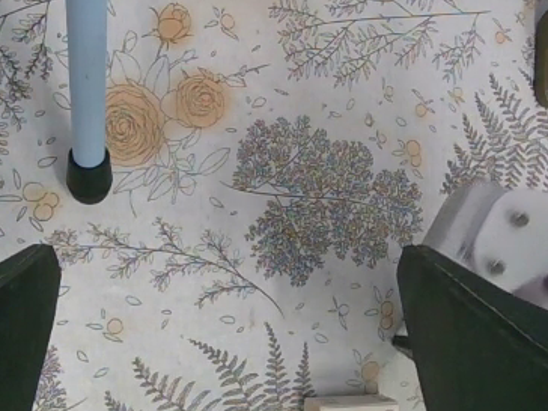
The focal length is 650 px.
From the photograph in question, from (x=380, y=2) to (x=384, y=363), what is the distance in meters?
0.211

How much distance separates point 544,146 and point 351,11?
18.3 cm

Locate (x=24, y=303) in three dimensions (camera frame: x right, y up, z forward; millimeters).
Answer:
(-48, -19, 123)

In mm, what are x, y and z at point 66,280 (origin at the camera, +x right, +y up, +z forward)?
(-92, -33, 286)

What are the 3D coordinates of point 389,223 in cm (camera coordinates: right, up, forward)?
(6.7, -1.0, 38.4)

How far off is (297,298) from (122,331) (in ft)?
0.320

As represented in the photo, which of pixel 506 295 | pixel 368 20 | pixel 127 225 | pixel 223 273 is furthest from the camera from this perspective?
pixel 368 20

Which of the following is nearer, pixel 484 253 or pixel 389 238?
pixel 484 253

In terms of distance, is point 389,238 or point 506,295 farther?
point 389,238

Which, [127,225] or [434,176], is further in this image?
[434,176]

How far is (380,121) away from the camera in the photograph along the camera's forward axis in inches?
14.90

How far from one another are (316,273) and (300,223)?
2.9cm

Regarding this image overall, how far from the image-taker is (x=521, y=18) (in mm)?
441

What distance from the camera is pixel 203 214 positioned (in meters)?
0.321

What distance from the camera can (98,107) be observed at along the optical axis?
9.37 inches

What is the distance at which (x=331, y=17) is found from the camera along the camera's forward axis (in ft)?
1.175

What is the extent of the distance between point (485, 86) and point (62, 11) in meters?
0.273

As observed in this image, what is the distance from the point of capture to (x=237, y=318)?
33.3cm

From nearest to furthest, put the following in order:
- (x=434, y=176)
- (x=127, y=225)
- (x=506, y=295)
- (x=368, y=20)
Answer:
(x=506, y=295) → (x=127, y=225) → (x=368, y=20) → (x=434, y=176)

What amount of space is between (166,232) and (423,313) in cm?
19.6

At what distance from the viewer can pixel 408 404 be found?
396mm

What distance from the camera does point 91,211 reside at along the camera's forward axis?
0.954ft

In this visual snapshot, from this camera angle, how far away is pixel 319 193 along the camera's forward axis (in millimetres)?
358
